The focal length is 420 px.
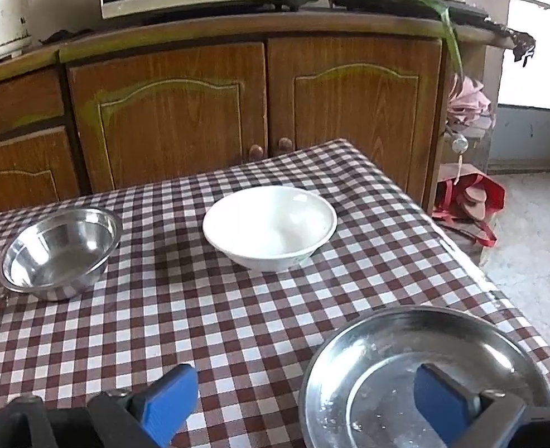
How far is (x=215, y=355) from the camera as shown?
36.4cm

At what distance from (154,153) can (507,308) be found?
0.666 meters

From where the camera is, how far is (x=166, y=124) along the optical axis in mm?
761

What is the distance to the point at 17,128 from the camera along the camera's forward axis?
70.2 cm

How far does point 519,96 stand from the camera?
5.320 feet

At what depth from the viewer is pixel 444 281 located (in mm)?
424

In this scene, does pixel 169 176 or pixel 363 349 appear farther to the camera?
pixel 169 176

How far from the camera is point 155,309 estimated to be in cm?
42.2

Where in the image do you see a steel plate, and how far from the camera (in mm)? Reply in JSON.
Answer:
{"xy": [387, 370], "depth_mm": 337}

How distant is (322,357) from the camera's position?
0.324 m

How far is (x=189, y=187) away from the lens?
0.650m

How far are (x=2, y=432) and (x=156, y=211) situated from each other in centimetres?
53.5

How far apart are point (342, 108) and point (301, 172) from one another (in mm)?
214

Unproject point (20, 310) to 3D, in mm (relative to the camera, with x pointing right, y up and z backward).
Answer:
(-306, -93, -420)

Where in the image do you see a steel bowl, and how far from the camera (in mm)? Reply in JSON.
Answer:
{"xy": [58, 252], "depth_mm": 486}

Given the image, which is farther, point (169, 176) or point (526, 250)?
point (526, 250)

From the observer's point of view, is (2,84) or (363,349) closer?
(363,349)

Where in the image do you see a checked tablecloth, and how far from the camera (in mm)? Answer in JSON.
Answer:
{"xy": [209, 319], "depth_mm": 408}

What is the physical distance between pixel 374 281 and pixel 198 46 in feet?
1.730

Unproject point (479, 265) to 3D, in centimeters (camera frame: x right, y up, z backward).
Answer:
(61.0, -11.3, -112.7)

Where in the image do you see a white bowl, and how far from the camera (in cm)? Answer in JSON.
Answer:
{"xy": [270, 227], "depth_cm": 51.9}
